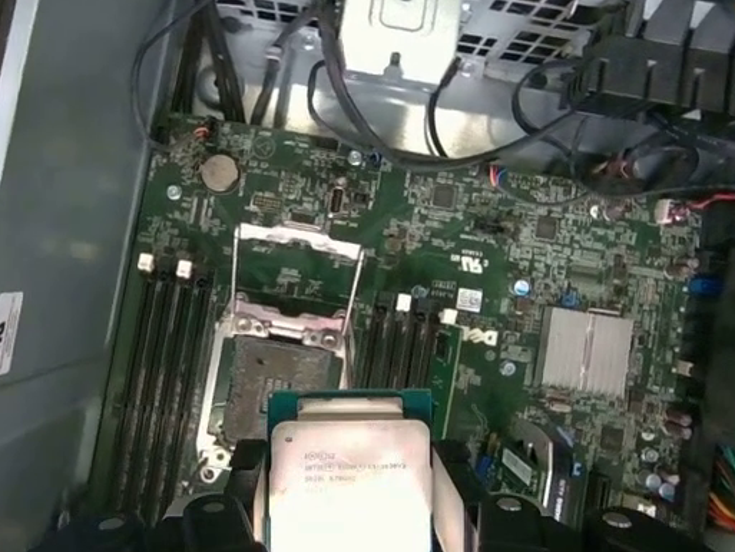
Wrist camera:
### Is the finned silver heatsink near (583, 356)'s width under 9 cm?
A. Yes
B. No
A

